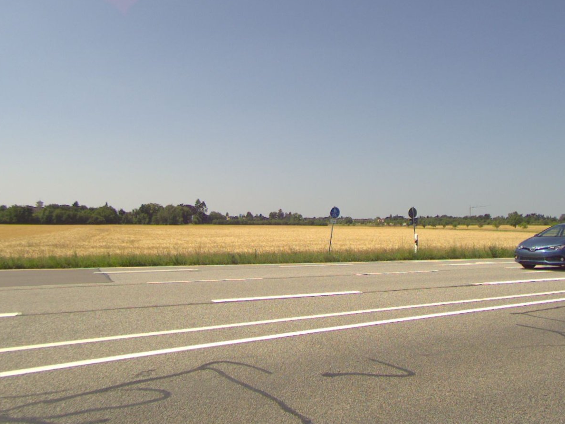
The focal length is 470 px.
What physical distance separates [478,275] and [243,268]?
6527 millimetres

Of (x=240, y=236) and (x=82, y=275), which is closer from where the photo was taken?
(x=82, y=275)

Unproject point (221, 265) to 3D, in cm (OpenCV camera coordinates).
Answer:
(-206, 170, 1557)

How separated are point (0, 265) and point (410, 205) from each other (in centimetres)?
2115

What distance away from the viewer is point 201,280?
1054 centimetres

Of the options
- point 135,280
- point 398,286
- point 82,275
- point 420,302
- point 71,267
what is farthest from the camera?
point 71,267

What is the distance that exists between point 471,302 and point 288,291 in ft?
10.4

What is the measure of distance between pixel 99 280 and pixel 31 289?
1.62 m

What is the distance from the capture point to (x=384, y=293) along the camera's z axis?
8.71 meters

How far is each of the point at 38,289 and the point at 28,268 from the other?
602 centimetres

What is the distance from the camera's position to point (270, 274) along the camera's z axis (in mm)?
12234

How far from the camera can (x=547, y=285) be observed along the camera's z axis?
32.7 feet

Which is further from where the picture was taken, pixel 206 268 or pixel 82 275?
pixel 206 268

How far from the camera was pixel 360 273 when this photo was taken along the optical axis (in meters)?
12.5

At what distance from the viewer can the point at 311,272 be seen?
12.8m

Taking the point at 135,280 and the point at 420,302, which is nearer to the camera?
the point at 420,302

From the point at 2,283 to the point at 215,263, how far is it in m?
7.23

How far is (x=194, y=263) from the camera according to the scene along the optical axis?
1647 cm

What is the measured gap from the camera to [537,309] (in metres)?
7.49

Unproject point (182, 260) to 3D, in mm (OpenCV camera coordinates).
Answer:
(-3653, 1684, 16962)

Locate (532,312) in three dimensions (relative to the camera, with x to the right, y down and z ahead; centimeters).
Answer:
(382, 148, 733)

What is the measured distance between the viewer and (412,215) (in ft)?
91.2

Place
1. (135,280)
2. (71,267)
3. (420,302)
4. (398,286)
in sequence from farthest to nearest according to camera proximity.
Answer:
(71,267)
(135,280)
(398,286)
(420,302)
